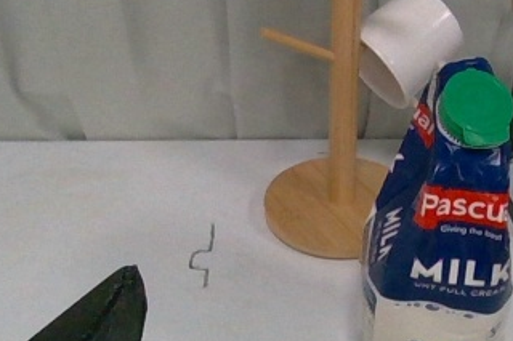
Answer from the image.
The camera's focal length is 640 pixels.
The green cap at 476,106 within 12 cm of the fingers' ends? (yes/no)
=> No
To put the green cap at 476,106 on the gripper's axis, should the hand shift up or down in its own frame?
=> Down
